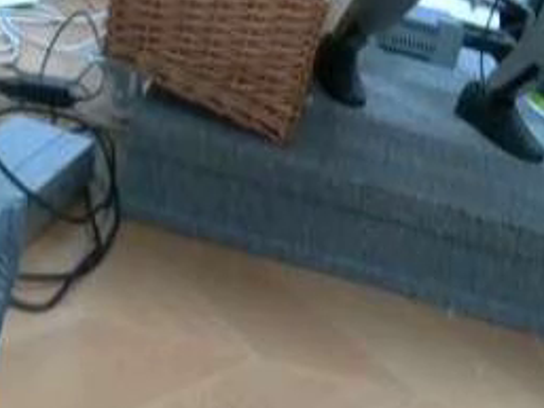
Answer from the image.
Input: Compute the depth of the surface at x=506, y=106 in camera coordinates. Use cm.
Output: 123.9 cm.
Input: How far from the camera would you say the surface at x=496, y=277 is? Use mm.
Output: 960 mm.
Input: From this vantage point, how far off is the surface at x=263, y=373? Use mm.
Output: 766 mm.
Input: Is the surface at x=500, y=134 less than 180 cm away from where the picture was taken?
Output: Yes.
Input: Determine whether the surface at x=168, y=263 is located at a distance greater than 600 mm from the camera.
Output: Yes.
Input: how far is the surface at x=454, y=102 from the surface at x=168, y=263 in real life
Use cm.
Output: 72.1 cm.
